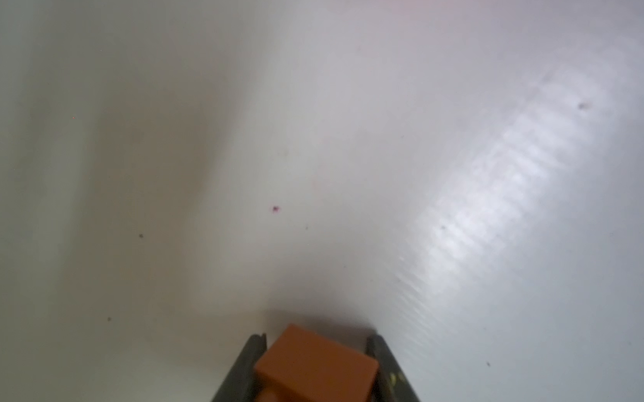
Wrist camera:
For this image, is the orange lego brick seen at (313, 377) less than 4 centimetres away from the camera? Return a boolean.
false

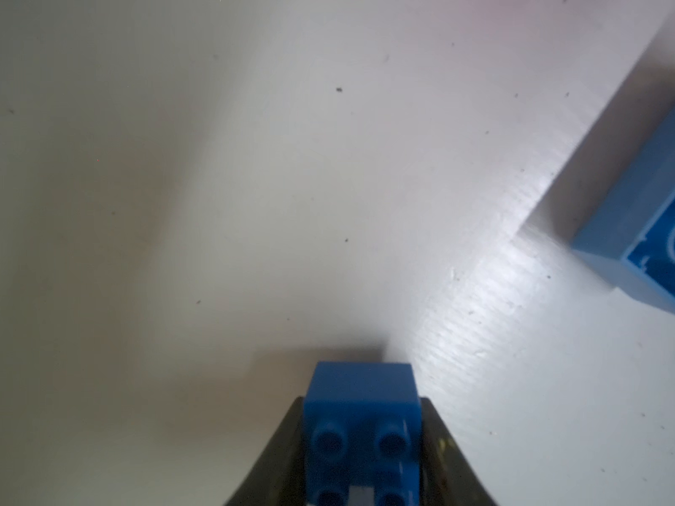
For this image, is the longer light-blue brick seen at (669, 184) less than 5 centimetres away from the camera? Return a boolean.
false

